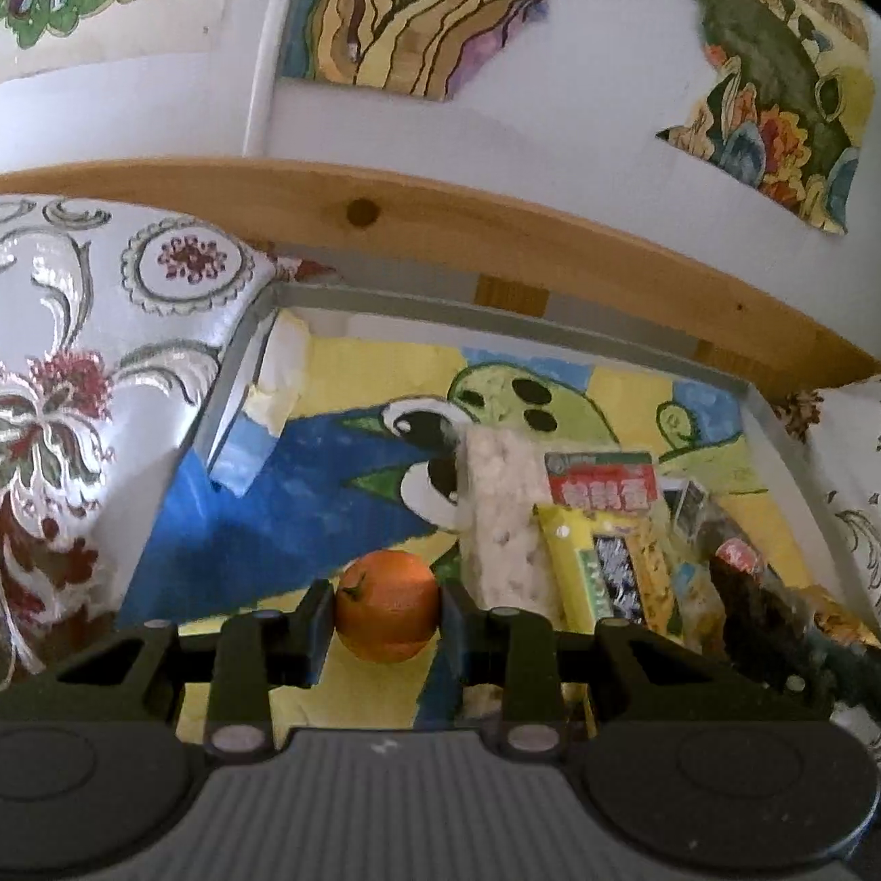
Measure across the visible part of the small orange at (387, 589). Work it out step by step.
Real size ≈ 3.2 cm
Edge pixels: (387, 549), (387, 663)
Size in the image = 663 - 549 = 114 px
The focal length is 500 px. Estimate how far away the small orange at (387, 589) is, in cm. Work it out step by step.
Depth = focal length * real size / size in the image = 500 * 3.2 / 114 = 14.0 cm
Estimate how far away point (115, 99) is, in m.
0.276
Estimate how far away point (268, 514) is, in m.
0.203
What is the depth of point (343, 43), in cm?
26.3
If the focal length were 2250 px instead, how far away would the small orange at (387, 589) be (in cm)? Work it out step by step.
Depth = focal length * real size / size in the image = 2250 * 3.2 / 114 = 63.2 cm
